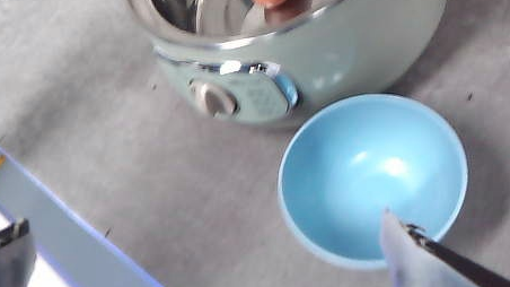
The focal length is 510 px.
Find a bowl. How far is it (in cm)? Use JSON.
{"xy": [374, 154], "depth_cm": 38.5}
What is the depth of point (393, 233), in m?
0.13
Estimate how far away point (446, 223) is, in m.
0.30
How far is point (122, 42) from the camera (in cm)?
59.9
